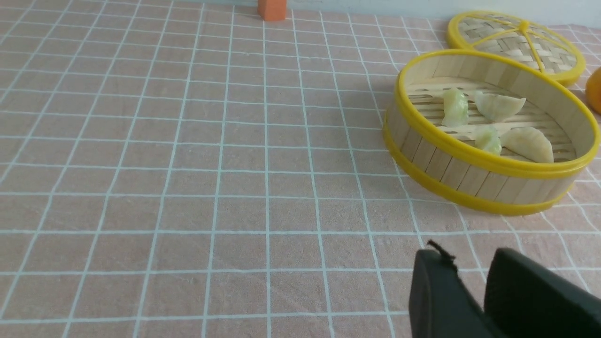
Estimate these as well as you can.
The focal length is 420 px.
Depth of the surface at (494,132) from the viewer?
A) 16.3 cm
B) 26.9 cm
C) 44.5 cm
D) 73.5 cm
C
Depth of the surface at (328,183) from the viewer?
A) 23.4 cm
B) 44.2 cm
B
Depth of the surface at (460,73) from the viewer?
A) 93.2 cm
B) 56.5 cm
B
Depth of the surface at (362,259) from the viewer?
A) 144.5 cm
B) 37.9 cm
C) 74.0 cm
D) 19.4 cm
B
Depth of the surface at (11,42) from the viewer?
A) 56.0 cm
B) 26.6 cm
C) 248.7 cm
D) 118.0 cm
A
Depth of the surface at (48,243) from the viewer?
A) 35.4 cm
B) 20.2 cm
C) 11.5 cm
A
